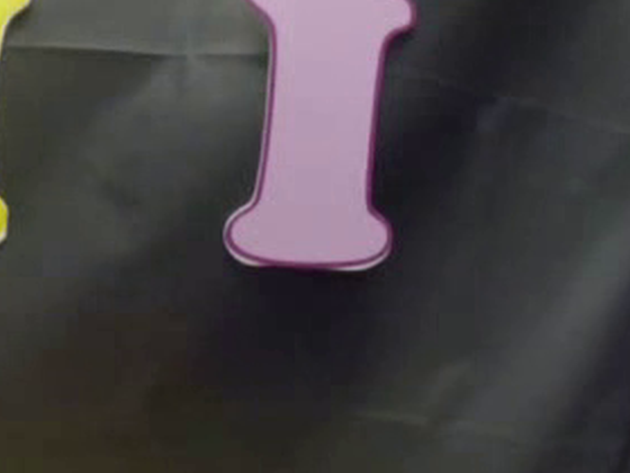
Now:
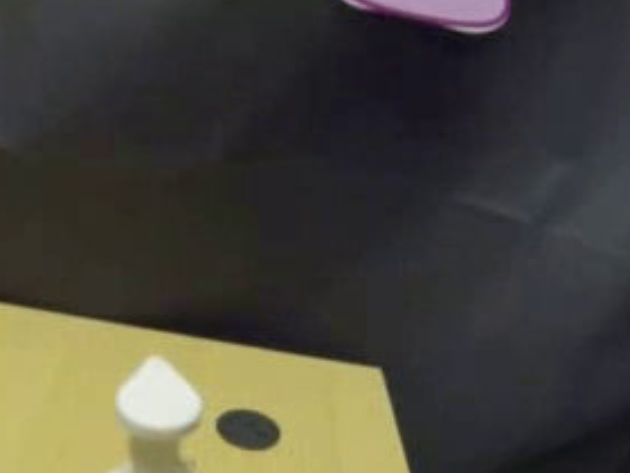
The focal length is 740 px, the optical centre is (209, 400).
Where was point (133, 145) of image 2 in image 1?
[59, 396]
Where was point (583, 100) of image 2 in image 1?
[468, 303]
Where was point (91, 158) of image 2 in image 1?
[21, 410]
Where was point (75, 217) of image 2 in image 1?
[11, 463]
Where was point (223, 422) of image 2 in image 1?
out of view
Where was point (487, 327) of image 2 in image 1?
out of view
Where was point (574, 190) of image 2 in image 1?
[469, 388]
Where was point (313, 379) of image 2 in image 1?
out of view
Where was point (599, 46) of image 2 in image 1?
[479, 249]
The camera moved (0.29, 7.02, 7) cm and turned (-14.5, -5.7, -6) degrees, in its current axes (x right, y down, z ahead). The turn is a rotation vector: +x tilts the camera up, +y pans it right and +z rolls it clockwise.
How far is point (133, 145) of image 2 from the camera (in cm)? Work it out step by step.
Match in image 1: (59, 396)
Lens distortion: too large to triangulate
Depth by eye ≈ 67.3 cm
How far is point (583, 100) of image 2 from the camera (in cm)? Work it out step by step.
Match in image 1: (468, 303)
Lens distortion: too large to triangulate
Depth by eye ≈ 62.6 cm
